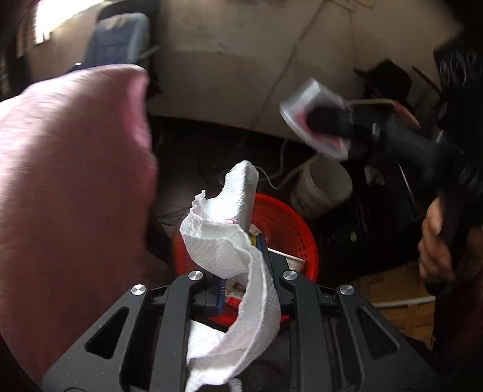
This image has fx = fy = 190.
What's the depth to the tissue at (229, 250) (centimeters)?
Roughly 7.5 cm from the viewpoint.

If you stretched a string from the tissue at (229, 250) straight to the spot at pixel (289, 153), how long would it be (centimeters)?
Best guess: 114.8 cm.

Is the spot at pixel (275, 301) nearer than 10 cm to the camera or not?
Yes

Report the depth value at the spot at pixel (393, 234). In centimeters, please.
Approximately 49.0 cm.

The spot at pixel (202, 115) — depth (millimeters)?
Roughly 984 mm from the viewpoint.

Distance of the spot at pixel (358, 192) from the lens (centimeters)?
Estimated at 68.9 cm.

